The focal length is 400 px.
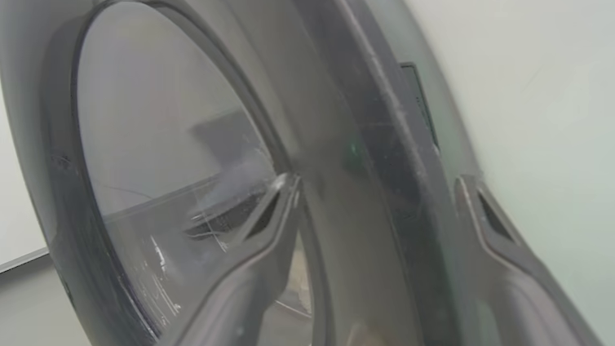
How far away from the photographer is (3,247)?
3.495ft

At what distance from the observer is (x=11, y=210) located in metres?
1.06

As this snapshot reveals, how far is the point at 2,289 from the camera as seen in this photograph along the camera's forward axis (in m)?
1.04

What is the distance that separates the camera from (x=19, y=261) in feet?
3.60

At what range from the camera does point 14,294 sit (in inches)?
40.10
